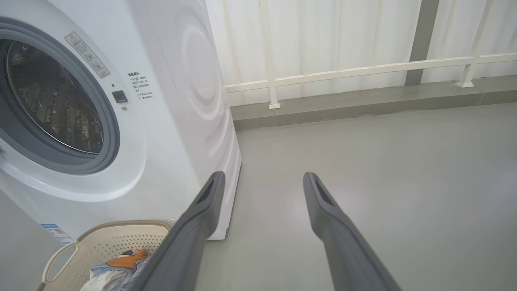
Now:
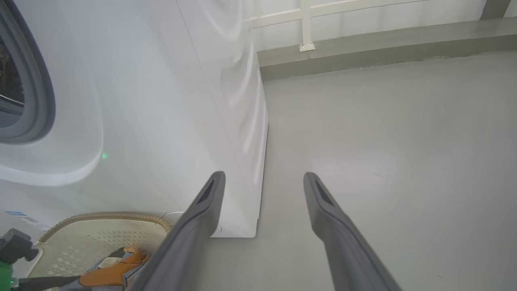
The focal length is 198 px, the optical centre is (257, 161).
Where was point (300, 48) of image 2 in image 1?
[269, 106]
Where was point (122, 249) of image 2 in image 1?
[130, 250]
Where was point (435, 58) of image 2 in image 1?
[365, 115]
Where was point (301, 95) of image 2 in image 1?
[268, 142]
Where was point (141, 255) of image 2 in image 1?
[145, 252]
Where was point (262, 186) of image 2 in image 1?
[232, 206]
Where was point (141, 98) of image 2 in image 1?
[166, 155]
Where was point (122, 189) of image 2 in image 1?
[142, 202]
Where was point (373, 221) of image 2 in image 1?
[302, 227]
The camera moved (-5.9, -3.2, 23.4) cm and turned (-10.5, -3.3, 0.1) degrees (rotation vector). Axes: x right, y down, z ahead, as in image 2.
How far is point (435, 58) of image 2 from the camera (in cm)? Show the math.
In image 1: (365, 115)
Lens distortion: too large to triangulate
Depth: about 79.0 cm
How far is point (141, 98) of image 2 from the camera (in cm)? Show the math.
In image 1: (166, 155)
Lens distortion: small
Corrected for the turn = (166, 155) rotated by (10.5, 3.3, -0.1) degrees = (178, 119)
Disparity in x = 178 - 141 = 37 px
Pixels from centre = 178 - 257 = -79 px
Depth = (focal length * move right - pixels from centre * move ahead) / disparity = (198 * (-5.9) - (-79) * 23.4) / 37 = (-1168.2 - (-1848.6)) / 37 = 680.4 / 37 = 18.4 cm
